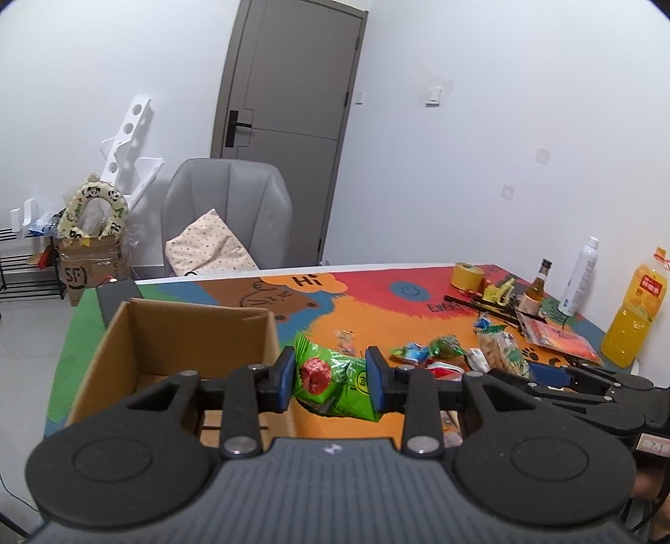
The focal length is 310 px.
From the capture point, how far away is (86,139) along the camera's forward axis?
1.259 meters

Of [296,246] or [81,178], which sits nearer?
[81,178]

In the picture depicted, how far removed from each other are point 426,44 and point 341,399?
1.739 metres

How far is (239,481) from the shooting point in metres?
0.047

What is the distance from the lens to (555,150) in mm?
777

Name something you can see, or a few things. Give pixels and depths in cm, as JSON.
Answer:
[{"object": "white spray bottle", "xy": [580, 276], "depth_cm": 65.8}, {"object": "green snack bag", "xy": [335, 379], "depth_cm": 13.5}, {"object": "yellow tape roll", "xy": [469, 274], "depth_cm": 70.0}, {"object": "brown bottle", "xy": [534, 293], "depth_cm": 61.6}, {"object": "grey chair", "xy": [228, 214], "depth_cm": 109.3}, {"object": "open cardboard box", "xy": [184, 335], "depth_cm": 29.3}]

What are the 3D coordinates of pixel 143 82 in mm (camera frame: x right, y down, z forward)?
(-1087, -1143, 1291)

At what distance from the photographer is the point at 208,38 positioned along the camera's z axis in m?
1.329

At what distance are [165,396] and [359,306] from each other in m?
0.490

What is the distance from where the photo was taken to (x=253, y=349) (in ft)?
1.044

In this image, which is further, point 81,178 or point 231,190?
point 81,178

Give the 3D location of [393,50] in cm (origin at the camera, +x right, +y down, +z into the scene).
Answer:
(36.4, -135.2, 144.7)

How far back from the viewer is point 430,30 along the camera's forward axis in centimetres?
117.0

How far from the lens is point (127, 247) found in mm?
1483

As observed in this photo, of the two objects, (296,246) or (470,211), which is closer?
(470,211)

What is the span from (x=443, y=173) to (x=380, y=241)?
1.850 ft

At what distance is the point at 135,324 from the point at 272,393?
254mm

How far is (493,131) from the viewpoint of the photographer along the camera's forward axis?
0.999 m
